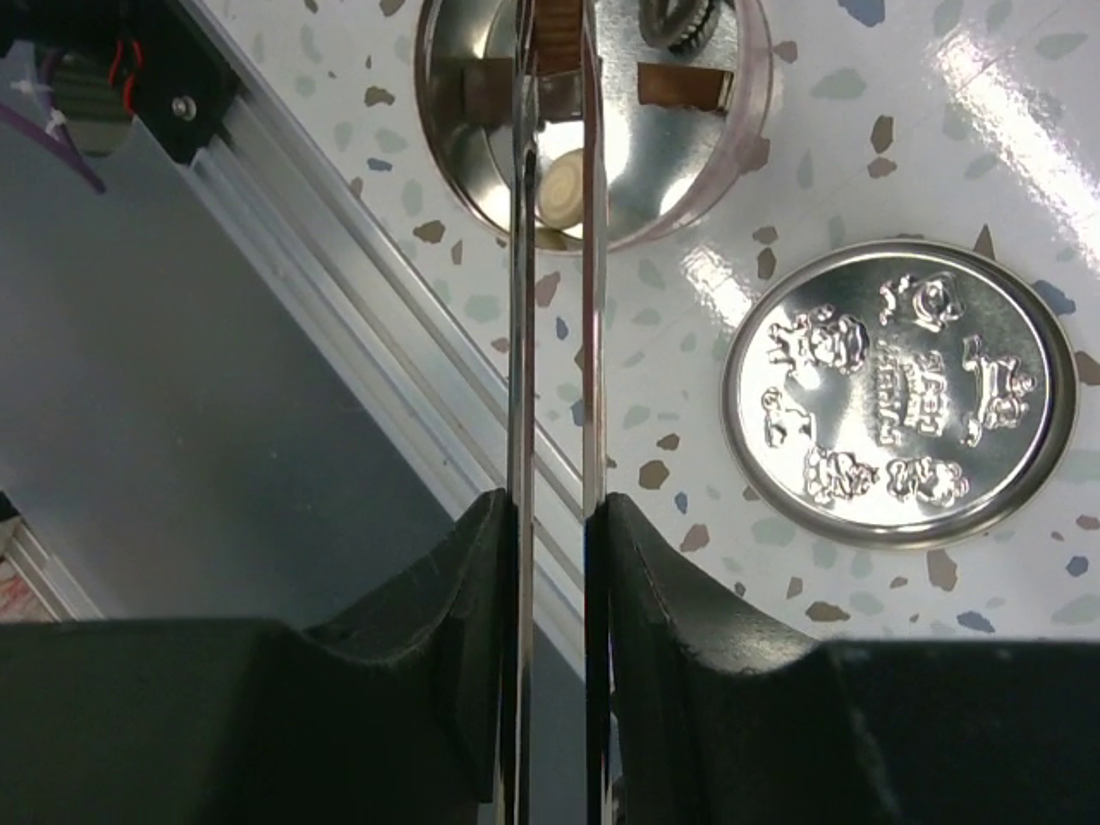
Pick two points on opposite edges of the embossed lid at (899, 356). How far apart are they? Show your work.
Actual span ≈ 13.6 cm
Endpoints: (899, 241), (899, 547)
Apparent span = 547 - 241 = 306 px
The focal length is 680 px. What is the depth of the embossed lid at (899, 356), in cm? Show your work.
Distance from the camera = focal length * actual span / apparent span = 680 * 13.6 / 306 = 30.2 cm
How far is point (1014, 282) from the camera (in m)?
0.261
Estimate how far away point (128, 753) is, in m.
0.030
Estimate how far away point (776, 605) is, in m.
0.351
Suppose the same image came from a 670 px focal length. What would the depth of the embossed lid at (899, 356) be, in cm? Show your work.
Distance from the camera = focal length * actual span / apparent span = 670 * 13.6 / 306 = 29.8 cm
